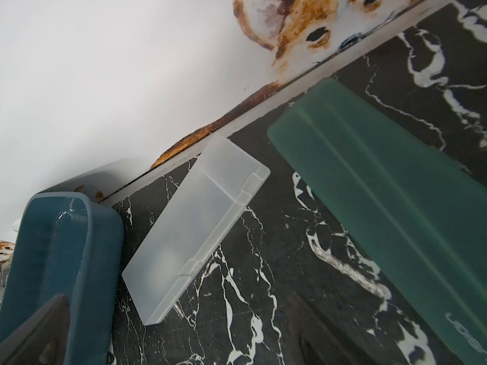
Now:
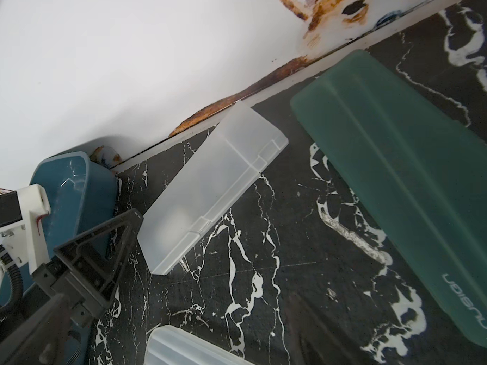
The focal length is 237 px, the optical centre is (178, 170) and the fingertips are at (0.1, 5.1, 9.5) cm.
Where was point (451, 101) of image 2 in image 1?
[424, 123]
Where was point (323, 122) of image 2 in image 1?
[302, 151]
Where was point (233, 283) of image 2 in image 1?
[232, 328]
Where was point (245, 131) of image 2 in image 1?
[225, 164]
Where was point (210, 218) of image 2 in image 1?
[200, 259]
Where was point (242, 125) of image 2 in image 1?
[222, 159]
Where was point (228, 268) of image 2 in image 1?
[225, 310]
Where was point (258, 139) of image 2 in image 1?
[240, 173]
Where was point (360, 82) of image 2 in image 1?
[333, 111]
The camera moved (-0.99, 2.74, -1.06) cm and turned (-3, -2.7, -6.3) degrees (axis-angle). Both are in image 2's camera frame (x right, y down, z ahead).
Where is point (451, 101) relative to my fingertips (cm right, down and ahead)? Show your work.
Match in image 1: (424, 123)
Lens distortion: small
Corrected for the turn = (424, 123) rotated by (3, 2.7, 6.3) degrees = (456, 137)
Parallax in y = 137 - 101 = 36 px
Pixels from centre = 137 - 170 = -33 px
Depth = (focal length · move down - pixels from centre · move ahead) / parallax = (237 · 2.74 - (-33) · (-1.06)) / 36 = (649.38 - 34.98) / 36 = 614.4 / 36 = 17.1 cm
Right of the camera ≈ 19.8 cm
Down from the camera ≈ -4.6 cm
Offset = (right, down, depth) - fingertips = (19.8, -4.6, 17.1) - (0.1, 5.1, 9.5) = (19.7, -9.7, 7.6) cm
Is that point where the fingertips would close? no
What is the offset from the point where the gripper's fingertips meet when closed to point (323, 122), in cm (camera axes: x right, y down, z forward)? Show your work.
Match in image 1: (302, 151)
Lens distortion: small
Corrected for the turn = (302, 151) rotated by (3, 2.7, 6.3) degrees = (319, 153)
Parallax in y = 153 - 122 = 31 px
Pixels from centre = 153 - 170 = -17 px
Depth = (focal length · move down - pixels from centre · move ahead) / parallax = (237 · 2.74 - (-17) · (-1.06)) / 31 = (649.38 - 18.02) / 31 = 631.36 / 31 = 20.4 cm
Right of the camera ≈ 12.5 cm
Down from the camera ≈ -3.8 cm
Offset = (right, down, depth) - fingertips = (12.5, -3.8, 20.4) - (0.1, 5.1, 9.5) = (12.4, -8.9, 10.9) cm
Is that point where the fingertips would close? no
